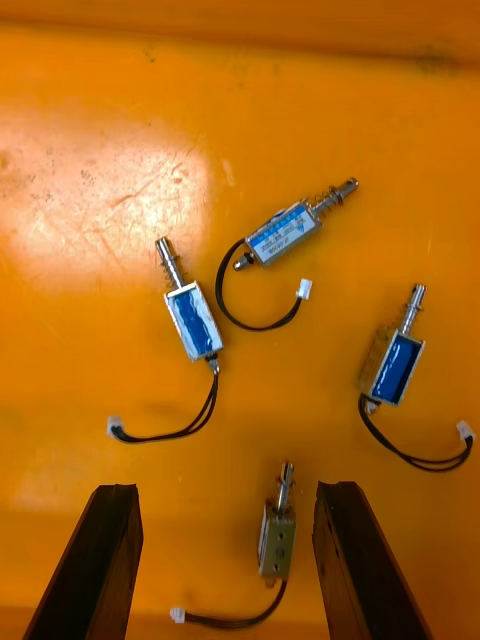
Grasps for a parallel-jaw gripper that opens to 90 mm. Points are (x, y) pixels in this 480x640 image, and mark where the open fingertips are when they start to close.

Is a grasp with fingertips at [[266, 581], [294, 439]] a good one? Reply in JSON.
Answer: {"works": true}

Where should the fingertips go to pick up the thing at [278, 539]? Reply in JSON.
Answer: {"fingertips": [[239, 508], [316, 517]]}

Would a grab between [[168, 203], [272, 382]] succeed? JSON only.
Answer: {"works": false, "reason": "slips"}

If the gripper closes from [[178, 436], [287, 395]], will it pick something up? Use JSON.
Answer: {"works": false, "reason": "misses"}

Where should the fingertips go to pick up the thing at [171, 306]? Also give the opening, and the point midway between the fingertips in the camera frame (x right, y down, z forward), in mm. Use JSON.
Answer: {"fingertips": [[151, 327], [232, 293]], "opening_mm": 39, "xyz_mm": [-17, 0, 172]}

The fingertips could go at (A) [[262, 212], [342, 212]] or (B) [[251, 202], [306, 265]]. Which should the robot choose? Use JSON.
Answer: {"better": "B", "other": "finger_hits_object"}

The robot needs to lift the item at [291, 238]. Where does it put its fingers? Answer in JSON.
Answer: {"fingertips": [[251, 197], [306, 269]]}

